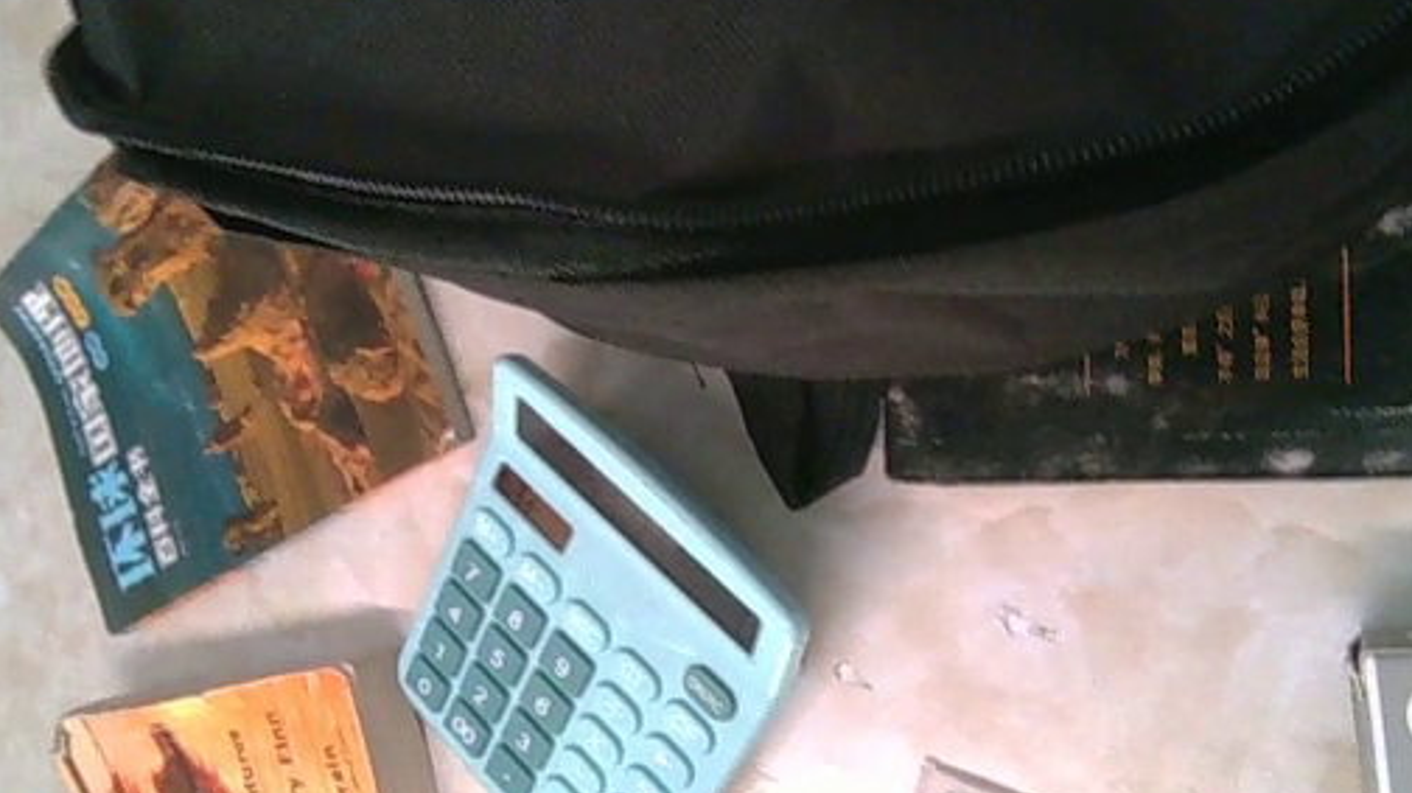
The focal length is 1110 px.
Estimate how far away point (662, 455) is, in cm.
33.3
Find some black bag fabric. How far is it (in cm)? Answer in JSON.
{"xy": [847, 79], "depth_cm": 15.5}
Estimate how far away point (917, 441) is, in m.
0.27
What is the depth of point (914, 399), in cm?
27.1
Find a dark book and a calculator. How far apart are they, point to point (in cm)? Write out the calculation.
Dark book: at (236, 382), depth ≈ 41.2 cm
Calculator: at (603, 648), depth ≈ 32.0 cm
Offset across the image ≈ 17.3 cm
Depth offset = 41.2 - 32.0 = 9.2 cm
Total distance = √(offset across the image² + depth offset²) = √(17.3² + 9.2²) = 19.6 cm
